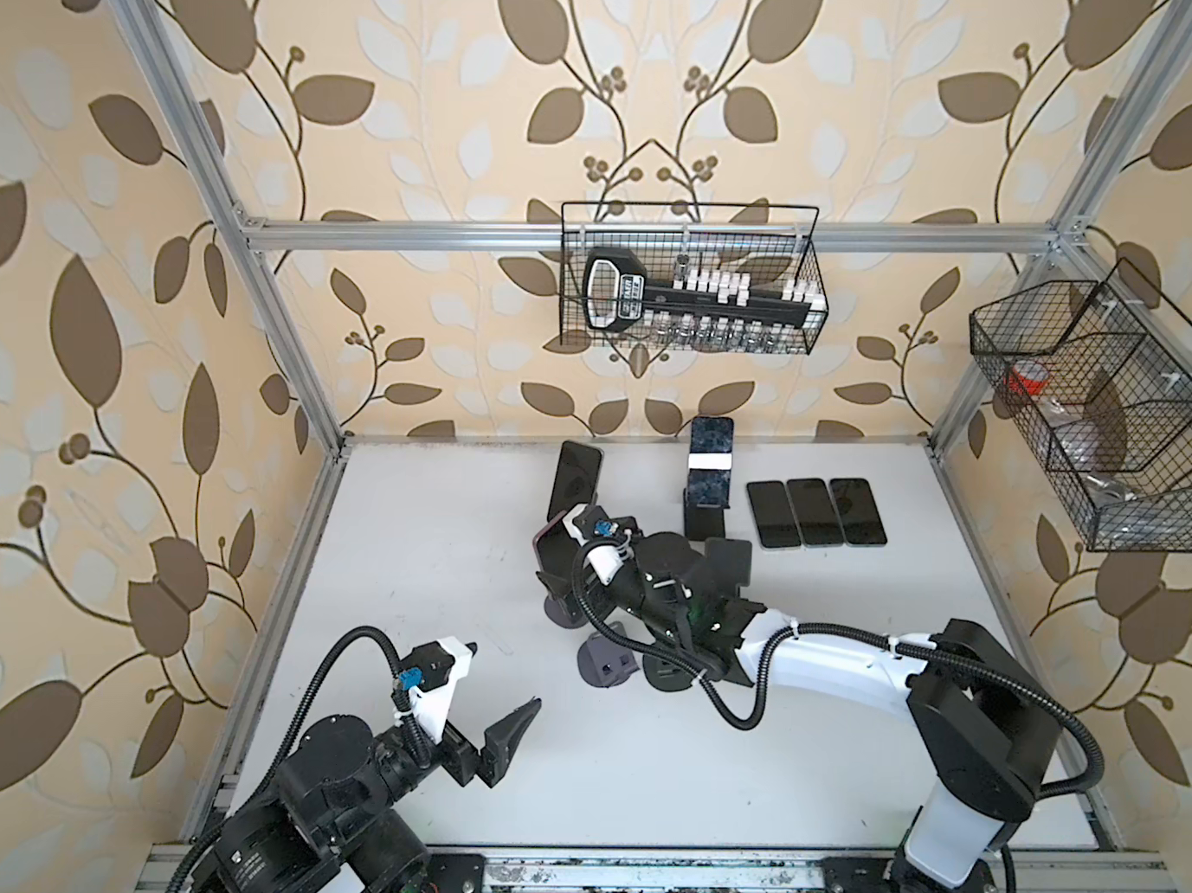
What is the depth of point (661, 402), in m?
1.204
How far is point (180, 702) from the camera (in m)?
0.843
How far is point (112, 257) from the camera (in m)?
0.726
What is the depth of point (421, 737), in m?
0.576
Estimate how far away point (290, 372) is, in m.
1.125
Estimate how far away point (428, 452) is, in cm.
122.3
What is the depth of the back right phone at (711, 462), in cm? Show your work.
Real size ≈ 15.4 cm
Edge pixels: (708, 509), (714, 415)
Size in the image = √((714 − 708)² + (509 − 415)²) = 94 px
Focal length ≈ 640 px
Depth = focal length × real size / size in the image = 640 × 15.4 / 94 = 104.9 cm
